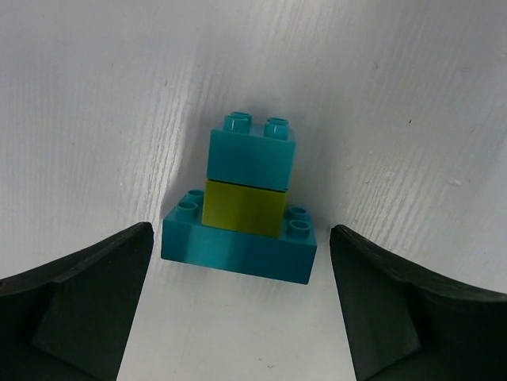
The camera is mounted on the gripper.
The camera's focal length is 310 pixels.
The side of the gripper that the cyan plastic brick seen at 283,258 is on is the right.
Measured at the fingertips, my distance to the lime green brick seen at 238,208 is 3 cm.
